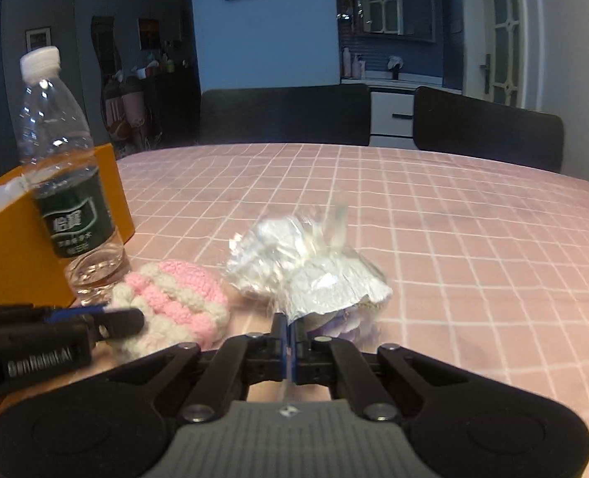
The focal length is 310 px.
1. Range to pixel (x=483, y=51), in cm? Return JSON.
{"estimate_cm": 128.7}
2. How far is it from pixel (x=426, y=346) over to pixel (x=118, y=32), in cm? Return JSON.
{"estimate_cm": 329.5}
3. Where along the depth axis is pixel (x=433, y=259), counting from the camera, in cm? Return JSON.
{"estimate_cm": 28.2}
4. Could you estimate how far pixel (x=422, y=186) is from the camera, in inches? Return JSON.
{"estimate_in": 16.8}
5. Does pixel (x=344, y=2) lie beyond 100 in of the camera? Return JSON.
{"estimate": false}
